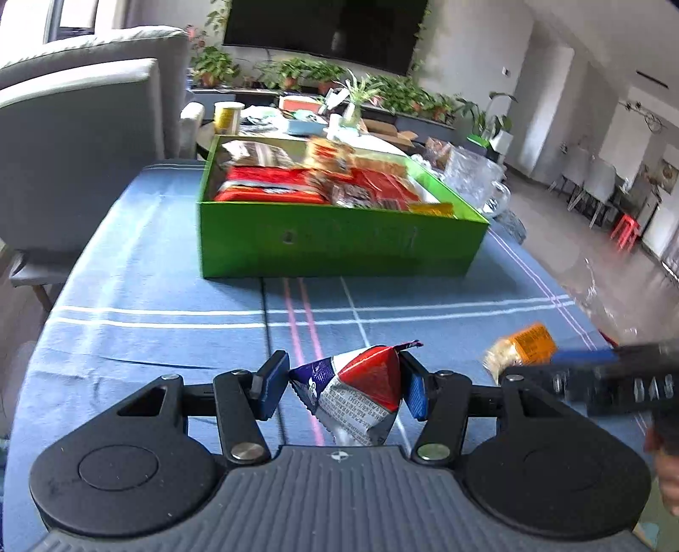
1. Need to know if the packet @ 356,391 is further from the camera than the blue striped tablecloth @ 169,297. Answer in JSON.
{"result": false}
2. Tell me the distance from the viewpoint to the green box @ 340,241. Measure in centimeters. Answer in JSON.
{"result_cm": 25.9}
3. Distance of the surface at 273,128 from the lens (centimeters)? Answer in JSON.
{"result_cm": 100.1}
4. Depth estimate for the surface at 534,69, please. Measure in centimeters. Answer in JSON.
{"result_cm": 270.5}
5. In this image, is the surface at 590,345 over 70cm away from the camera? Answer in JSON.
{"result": false}
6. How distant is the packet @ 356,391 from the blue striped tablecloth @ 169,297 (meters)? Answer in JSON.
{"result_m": 0.172}
